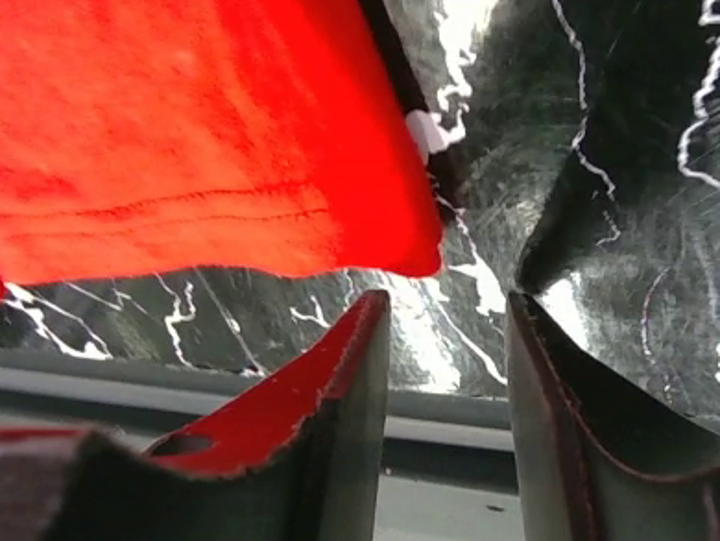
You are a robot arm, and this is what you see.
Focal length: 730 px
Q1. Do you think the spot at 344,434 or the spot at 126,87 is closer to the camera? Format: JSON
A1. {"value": "spot at 344,434"}

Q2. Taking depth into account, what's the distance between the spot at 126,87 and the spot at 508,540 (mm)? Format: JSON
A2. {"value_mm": 169}

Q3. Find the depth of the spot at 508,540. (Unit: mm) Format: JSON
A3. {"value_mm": 224}

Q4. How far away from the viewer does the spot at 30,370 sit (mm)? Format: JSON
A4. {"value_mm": 285}

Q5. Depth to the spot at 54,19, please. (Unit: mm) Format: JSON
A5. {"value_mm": 144}

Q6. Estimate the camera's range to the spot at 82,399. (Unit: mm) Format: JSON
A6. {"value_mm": 284}

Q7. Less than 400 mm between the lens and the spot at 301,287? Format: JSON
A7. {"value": true}

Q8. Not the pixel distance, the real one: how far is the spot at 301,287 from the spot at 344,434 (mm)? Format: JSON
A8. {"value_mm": 88}

